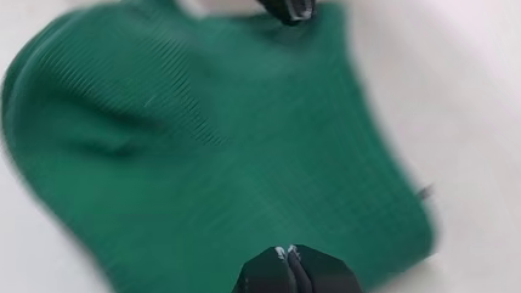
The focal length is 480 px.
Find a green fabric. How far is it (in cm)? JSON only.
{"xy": [191, 144], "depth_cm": 14.1}
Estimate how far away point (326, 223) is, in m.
0.134
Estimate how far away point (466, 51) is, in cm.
19.2
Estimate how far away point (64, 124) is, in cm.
13.2
